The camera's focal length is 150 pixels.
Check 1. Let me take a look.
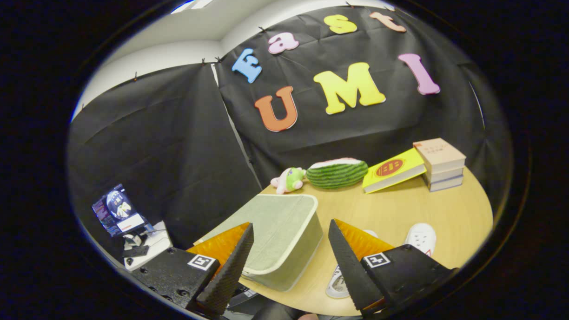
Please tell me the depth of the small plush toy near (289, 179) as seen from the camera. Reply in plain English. About 75.5cm.
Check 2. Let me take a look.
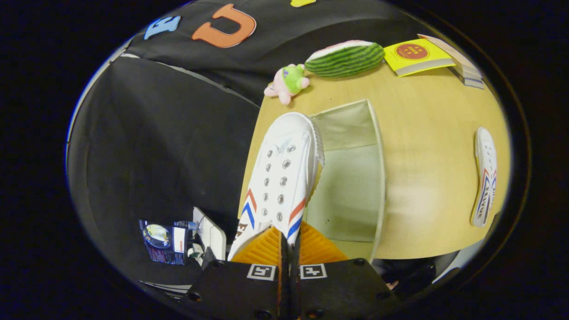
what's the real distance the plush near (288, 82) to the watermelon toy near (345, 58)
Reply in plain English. Roughly 23.6cm in a straight line.
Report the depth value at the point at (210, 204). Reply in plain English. That's 96.8cm.
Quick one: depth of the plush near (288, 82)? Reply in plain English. Roughly 48.2cm from the viewpoint.
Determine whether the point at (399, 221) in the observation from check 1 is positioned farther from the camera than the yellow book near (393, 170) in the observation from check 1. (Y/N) N
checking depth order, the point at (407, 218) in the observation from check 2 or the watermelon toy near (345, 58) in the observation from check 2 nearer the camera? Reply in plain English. The point at (407, 218) in the observation from check 2 is nearer.
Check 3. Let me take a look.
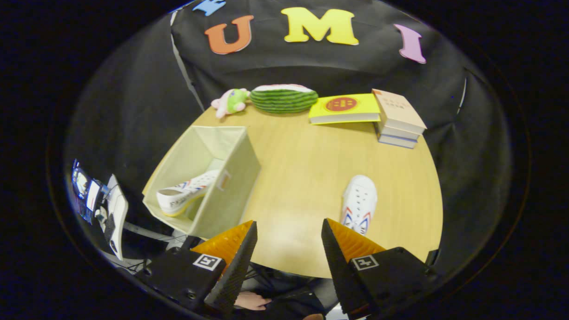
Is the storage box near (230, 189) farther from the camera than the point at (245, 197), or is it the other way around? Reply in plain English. That's the point at (245, 197).
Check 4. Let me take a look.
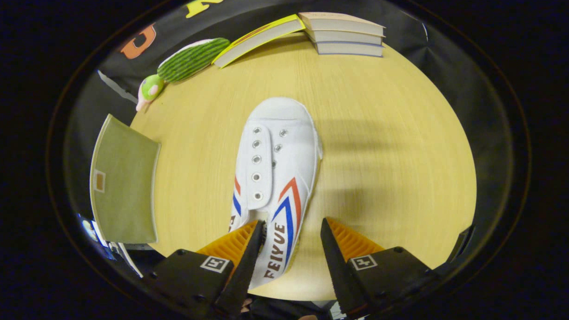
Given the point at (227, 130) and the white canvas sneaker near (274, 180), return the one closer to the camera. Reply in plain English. The white canvas sneaker near (274, 180) is nearer.
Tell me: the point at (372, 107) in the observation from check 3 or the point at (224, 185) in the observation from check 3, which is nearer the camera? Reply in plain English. That would be the point at (224, 185) in the observation from check 3.
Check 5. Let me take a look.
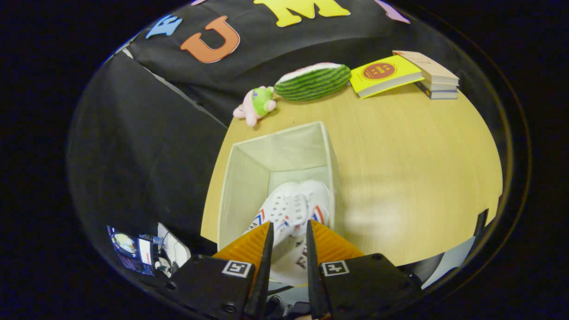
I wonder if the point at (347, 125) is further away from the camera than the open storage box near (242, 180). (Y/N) Y
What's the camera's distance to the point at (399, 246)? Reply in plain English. About 18.5cm from the camera.
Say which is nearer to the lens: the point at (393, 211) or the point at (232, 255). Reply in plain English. The point at (232, 255), it seems.
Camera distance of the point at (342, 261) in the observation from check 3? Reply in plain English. Roughly 6.9cm.
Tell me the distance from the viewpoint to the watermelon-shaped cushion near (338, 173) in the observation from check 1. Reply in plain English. 60.5cm.
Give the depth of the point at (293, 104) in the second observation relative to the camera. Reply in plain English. Somewhere near 58.6cm.
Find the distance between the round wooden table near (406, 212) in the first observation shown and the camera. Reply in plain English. Somewhere near 32.4cm.
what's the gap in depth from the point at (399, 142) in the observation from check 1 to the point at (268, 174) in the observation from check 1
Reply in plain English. 52.8cm more distance.
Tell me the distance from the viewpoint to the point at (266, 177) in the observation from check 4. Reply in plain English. It's 13.6cm away.
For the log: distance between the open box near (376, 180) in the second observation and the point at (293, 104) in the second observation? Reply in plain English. My estimate is 46.9cm.
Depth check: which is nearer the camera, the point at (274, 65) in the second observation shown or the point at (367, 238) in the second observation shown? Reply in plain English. Closer: the point at (367, 238) in the second observation shown
